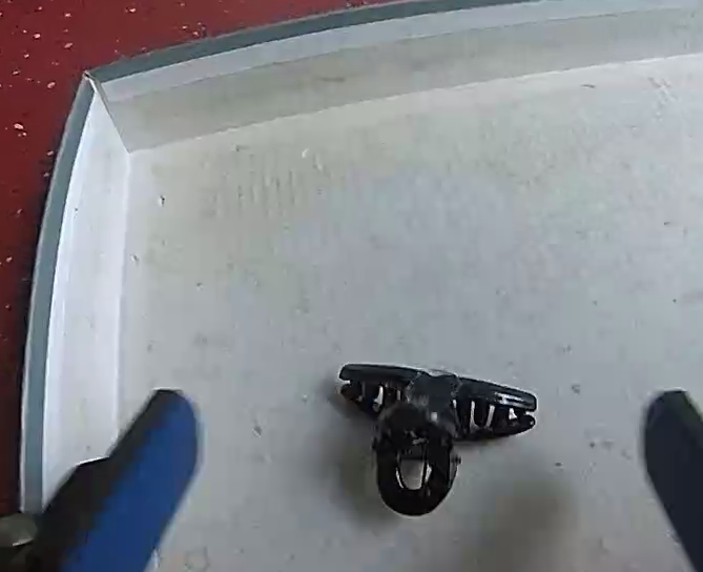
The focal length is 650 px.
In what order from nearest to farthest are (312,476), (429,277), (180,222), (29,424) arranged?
(29,424) < (312,476) < (429,277) < (180,222)

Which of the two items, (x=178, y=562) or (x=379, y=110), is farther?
(x=379, y=110)

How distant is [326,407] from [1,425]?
9.6cm

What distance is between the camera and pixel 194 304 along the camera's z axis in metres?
0.172

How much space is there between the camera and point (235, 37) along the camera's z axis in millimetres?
179

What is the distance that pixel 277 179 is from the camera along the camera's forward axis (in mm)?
189

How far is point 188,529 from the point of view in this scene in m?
0.141

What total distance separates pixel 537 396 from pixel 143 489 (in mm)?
91

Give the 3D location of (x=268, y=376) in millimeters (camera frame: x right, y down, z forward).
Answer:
(-21, 22, 158)

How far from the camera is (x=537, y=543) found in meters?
0.128

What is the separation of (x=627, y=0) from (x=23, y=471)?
0.209 metres

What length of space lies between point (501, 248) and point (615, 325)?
36mm

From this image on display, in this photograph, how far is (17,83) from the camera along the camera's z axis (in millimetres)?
242

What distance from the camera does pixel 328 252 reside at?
174 millimetres

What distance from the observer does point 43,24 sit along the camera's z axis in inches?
10.34

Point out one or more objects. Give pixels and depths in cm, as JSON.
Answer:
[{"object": "white tray", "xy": [76, 177], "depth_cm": 16.2}]

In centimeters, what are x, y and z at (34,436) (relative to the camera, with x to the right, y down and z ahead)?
(-6.7, 3.2, 12.2)

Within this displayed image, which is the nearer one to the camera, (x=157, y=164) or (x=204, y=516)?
(x=204, y=516)
